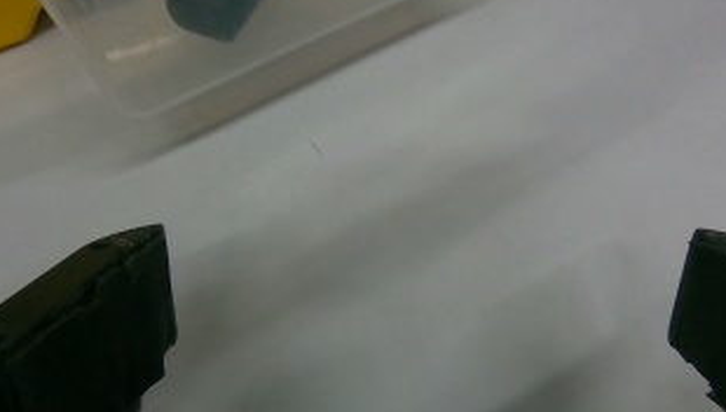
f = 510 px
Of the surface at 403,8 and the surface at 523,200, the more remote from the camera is the surface at 403,8.
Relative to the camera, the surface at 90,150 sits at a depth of 14.5 cm.
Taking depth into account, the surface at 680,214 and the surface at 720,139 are 3.1 cm apart.
